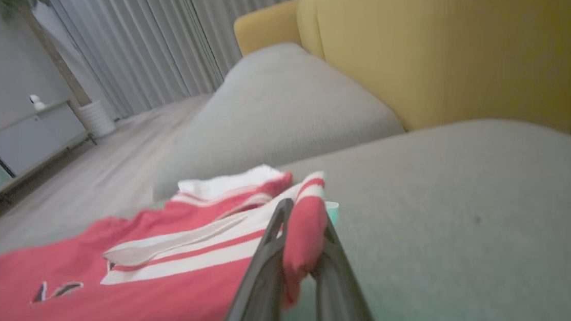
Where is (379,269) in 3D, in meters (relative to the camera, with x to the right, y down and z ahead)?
(0.066, 0.076, 0.167)

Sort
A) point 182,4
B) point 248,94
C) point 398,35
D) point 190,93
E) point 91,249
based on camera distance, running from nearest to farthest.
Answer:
point 91,249 → point 398,35 → point 248,94 → point 182,4 → point 190,93

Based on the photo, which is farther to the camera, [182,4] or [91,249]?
[182,4]

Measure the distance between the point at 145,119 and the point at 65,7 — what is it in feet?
5.139

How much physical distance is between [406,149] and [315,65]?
2.559 feet

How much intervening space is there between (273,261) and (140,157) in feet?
6.876

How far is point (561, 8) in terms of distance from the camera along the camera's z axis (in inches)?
14.01

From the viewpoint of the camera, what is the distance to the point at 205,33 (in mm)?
3294

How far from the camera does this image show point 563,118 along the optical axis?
0.438m

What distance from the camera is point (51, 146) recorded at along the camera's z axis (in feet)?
7.256

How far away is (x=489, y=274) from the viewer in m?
0.144

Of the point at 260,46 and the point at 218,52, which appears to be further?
the point at 218,52

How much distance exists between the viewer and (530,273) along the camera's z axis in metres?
0.138

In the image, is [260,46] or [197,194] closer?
[197,194]

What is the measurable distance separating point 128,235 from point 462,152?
37.9cm

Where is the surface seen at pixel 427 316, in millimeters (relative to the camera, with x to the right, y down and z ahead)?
(83, 91, 133)

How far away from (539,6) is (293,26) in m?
2.384

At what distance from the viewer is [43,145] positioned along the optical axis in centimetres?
214.4

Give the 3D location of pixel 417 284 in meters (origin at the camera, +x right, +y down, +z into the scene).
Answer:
(0.085, 0.080, 0.151)

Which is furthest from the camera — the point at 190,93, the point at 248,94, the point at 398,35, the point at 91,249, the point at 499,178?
the point at 190,93

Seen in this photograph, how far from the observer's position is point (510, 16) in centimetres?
36.3

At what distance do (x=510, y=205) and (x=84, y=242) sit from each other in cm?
41.0

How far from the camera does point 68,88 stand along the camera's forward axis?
9.726 feet
